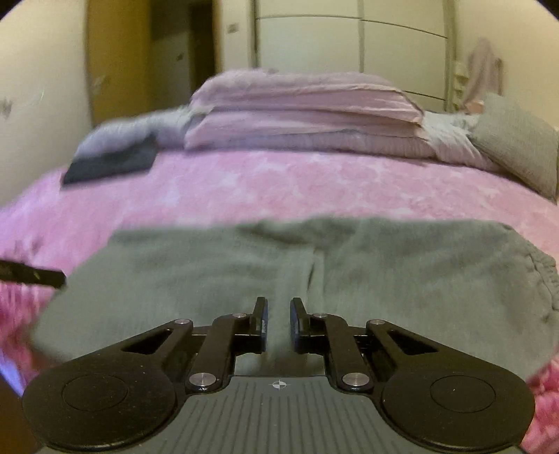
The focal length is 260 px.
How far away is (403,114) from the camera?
656mm

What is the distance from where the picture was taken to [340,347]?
71 millimetres

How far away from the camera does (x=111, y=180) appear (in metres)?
0.668

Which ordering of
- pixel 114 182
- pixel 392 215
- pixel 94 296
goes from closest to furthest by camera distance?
pixel 94 296, pixel 392 215, pixel 114 182

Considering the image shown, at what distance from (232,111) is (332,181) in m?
0.454

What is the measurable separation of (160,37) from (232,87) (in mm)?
2872

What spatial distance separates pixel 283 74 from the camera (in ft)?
2.434

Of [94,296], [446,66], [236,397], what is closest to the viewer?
[236,397]

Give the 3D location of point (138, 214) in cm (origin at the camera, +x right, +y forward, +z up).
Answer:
(-27.1, 46.6, 4.0)

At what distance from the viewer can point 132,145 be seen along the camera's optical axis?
875 mm

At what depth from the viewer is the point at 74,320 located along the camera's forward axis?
187mm

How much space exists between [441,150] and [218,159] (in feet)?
2.434

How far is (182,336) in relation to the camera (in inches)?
2.97

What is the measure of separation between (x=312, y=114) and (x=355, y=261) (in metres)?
0.638

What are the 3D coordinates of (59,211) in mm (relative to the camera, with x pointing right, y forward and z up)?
(-548, 489, 61)

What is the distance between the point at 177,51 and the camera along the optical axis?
99.00 inches

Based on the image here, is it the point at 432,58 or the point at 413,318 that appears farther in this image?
the point at 432,58

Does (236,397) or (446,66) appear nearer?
(236,397)

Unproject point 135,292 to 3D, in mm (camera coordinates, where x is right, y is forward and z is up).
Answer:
(-149, 245, -63)

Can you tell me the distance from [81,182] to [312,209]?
742 mm

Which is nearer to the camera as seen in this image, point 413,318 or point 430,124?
point 413,318

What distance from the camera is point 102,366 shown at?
1.99 inches

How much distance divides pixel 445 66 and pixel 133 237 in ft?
8.784
